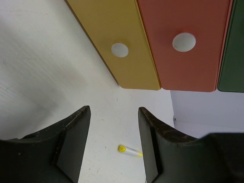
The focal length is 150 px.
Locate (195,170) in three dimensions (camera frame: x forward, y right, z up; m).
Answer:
(0.042, 0.022, -0.022)

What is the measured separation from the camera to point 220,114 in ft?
2.726

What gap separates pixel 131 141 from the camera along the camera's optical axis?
1.082 feet

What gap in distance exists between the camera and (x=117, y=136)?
273 millimetres

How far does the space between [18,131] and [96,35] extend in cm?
13.1

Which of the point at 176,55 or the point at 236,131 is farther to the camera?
the point at 236,131

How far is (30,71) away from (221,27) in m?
0.172

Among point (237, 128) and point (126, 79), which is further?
point (237, 128)

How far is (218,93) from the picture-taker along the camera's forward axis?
0.707 m

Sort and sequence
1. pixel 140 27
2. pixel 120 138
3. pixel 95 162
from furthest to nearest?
pixel 120 138 > pixel 95 162 > pixel 140 27

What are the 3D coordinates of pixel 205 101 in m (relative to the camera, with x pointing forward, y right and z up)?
(0.786, 0.460, -0.046)

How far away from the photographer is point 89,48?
19.6 centimetres

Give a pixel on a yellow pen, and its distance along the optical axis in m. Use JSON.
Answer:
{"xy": [130, 150], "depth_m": 0.323}

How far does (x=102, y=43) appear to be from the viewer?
0.629ft

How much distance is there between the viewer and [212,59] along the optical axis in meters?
0.160

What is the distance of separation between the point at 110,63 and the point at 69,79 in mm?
72

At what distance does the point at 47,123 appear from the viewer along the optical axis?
145 millimetres

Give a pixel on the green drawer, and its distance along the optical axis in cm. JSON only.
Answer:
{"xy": [232, 49], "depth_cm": 14.4}

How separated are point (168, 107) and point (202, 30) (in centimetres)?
63.9
